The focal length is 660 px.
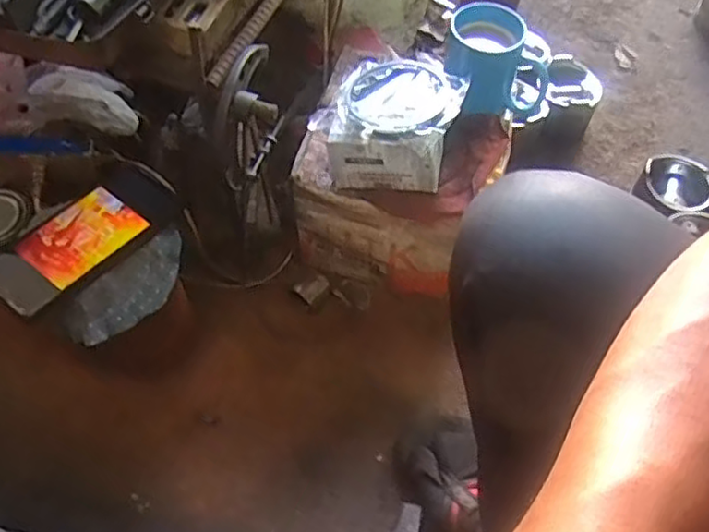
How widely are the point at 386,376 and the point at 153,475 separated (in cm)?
26.4

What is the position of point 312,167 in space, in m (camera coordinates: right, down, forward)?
(-0.044, -0.105, 0.705)

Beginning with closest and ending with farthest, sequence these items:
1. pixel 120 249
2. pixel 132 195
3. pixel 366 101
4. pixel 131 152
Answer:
1. pixel 120 249
2. pixel 366 101
3. pixel 132 195
4. pixel 131 152

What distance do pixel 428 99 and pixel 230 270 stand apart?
316mm

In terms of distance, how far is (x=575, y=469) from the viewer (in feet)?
0.731

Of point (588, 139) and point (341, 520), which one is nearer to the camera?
point (341, 520)

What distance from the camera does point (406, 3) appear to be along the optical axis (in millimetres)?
1023

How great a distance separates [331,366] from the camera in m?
0.753

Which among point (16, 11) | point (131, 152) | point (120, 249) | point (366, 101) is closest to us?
point (16, 11)

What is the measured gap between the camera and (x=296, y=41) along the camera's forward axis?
1020 millimetres

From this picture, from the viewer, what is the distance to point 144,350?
739 millimetres

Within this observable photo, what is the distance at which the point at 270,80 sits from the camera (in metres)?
0.983

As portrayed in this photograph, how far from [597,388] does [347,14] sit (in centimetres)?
88.1

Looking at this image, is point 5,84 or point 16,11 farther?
point 5,84

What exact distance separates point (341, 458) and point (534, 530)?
20.09 inches

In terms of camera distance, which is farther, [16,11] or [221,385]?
[221,385]

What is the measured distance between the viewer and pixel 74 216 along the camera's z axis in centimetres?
60.2

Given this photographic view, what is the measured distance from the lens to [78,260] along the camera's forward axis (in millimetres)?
574

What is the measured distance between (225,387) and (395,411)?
0.191 meters

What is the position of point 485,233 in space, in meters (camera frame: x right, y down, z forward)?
(0.067, -0.017, 0.332)

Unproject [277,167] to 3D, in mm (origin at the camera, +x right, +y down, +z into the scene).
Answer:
(-108, -138, 927)

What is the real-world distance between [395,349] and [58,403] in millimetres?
365

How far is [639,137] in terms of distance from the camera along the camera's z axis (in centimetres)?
97.5
